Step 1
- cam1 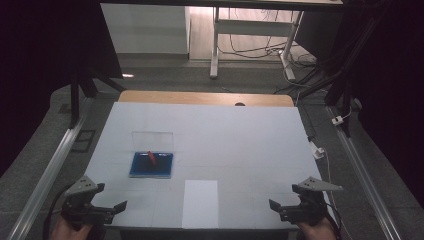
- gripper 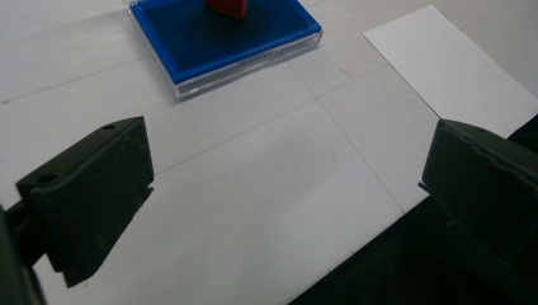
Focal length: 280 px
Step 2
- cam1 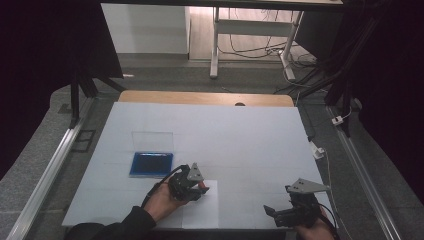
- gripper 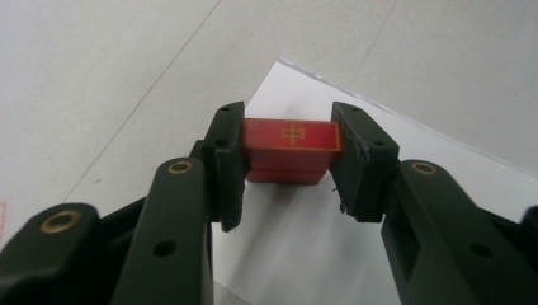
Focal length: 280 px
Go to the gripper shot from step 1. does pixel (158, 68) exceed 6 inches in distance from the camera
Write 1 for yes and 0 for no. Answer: 1
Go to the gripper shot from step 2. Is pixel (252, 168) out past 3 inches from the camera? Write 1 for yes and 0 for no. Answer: 1
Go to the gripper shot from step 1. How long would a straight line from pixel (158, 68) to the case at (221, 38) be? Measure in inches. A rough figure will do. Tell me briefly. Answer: Around 2 inches.
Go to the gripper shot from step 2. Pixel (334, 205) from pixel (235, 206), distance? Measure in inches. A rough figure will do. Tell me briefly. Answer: roughly 2 inches
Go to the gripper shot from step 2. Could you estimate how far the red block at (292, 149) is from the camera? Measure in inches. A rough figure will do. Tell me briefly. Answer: 4 inches from the camera.
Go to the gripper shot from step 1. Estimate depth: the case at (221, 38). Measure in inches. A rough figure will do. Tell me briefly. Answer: 8 inches, roughly.
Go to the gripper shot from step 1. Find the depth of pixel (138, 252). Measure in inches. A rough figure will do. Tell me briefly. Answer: It's about 6 inches away.
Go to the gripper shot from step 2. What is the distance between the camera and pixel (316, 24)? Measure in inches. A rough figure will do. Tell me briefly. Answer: Estimated at 6 inches.
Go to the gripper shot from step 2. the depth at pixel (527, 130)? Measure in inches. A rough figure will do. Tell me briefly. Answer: I'd say 5 inches.
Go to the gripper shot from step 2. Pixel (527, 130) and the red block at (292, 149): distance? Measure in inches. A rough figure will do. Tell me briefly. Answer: About 5 inches.
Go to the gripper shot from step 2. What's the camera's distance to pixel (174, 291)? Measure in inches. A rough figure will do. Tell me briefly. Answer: Roughly 2 inches.
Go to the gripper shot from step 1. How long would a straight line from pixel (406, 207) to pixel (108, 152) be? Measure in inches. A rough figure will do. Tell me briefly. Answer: roughly 7 inches
